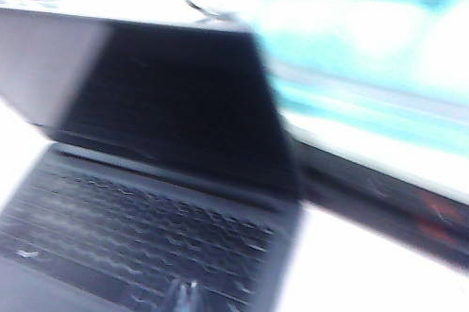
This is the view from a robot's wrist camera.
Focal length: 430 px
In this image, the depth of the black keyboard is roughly 16.3 inches.
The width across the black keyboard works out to 4.2 inches.
